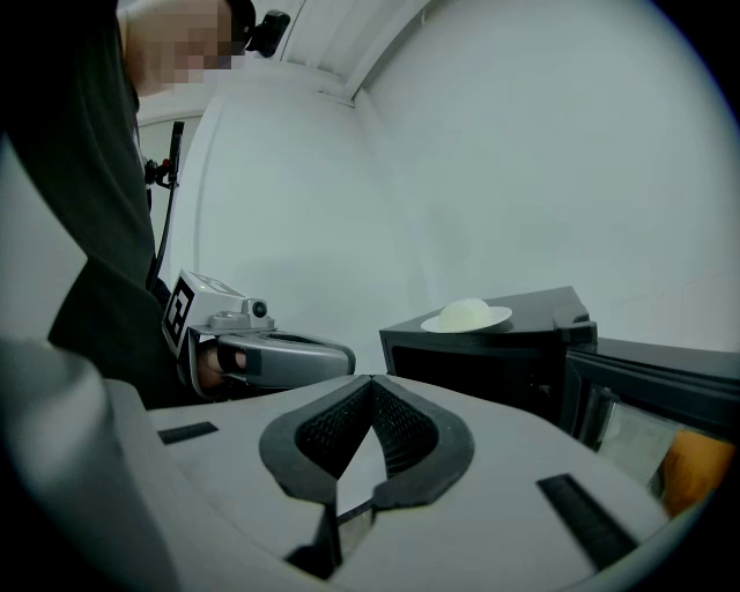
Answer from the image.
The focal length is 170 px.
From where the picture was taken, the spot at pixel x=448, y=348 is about 260 mm away.
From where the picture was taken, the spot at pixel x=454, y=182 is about 661 mm away.
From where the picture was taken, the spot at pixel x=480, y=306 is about 251 mm away.
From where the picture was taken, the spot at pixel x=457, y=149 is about 615 mm away.
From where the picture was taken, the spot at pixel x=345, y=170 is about 856 mm away.
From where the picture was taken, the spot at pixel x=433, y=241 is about 791 mm away.
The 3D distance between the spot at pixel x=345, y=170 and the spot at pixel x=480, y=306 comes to 986 mm.
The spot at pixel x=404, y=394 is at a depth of 80 mm.
